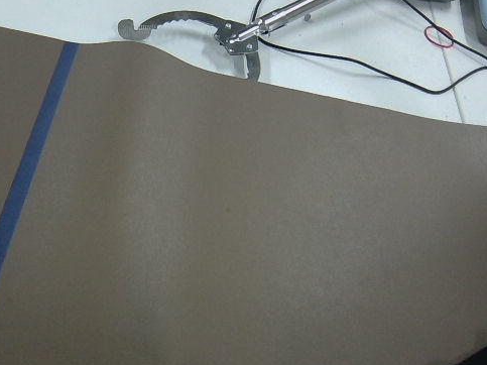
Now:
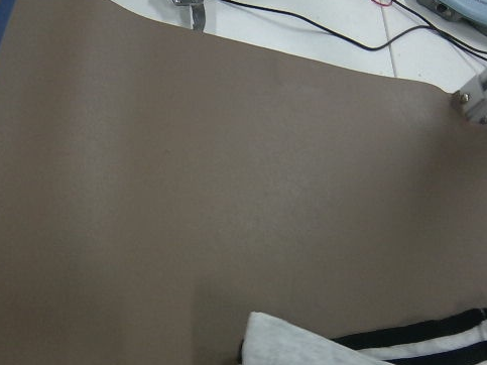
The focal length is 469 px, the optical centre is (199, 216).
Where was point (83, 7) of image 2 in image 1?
[140, 61]
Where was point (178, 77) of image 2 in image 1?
[238, 129]
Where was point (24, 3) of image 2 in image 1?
[82, 60]
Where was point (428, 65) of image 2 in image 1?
out of view
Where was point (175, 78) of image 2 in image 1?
[235, 130]
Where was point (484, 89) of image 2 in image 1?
out of view
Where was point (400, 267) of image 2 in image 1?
out of view
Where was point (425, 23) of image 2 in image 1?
out of view
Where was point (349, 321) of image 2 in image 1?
out of view
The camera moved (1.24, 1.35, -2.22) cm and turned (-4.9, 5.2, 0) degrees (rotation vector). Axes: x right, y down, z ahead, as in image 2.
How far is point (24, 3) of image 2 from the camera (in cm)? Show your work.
In image 1: (82, 60)
Lens distortion: small
With the camera's turn undone = (82, 60) rotated by (4.9, -5.2, 0) degrees = (31, 9)
Shift in x = 31 - 24 = 7 px, too small to triangulate
Depth by eye ~ 31.5 cm
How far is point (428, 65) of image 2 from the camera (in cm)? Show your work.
In image 1: out of view, so can't triangulate
Depth by eye ~ 58.1 cm
